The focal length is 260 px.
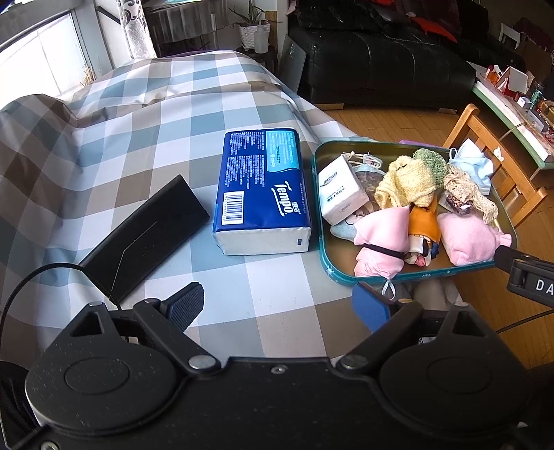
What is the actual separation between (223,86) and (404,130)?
919 mm

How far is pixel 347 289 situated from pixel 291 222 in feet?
0.33

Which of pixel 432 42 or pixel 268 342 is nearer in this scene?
pixel 268 342

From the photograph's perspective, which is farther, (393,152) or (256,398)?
(393,152)

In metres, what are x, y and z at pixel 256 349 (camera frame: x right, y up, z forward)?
(-0.024, -0.124, 0.239)

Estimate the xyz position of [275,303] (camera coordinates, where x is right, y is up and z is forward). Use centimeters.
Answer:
(-0.5, -8.2, 26.6)

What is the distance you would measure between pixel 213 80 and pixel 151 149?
0.26 m

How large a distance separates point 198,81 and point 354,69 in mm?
697

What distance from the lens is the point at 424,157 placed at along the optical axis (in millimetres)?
313

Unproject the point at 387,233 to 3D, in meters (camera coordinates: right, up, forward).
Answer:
(0.109, -0.007, 0.247)

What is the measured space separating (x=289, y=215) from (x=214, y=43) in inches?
35.88

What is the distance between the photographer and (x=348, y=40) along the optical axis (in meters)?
0.84

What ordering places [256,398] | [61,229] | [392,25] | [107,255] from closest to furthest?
[256,398], [107,255], [61,229], [392,25]

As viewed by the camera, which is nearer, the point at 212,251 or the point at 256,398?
the point at 256,398

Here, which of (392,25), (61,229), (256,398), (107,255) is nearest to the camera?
(256,398)

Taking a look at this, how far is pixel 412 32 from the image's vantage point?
3.562 feet

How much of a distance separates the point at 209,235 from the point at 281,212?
4.17 inches

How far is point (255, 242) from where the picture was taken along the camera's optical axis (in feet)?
0.88

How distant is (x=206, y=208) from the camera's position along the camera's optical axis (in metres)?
0.33

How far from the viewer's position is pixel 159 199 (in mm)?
271

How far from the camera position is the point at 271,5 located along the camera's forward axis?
884 mm

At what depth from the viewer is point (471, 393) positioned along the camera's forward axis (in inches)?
1.51

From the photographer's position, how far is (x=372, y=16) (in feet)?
3.09
